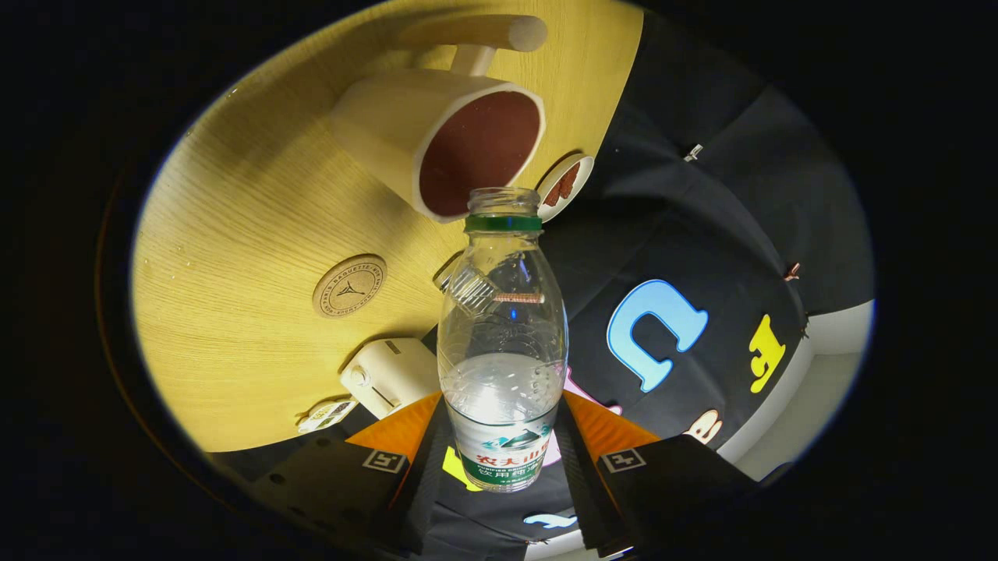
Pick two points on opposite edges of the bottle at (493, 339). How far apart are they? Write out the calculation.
Real size ≈ 5.4 cm
Endpoints: (437, 339), (567, 339)
Apparent size = 567 - 437 = 130 px
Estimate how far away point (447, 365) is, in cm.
10.3
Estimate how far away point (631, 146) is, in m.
0.731
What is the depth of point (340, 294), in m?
0.229
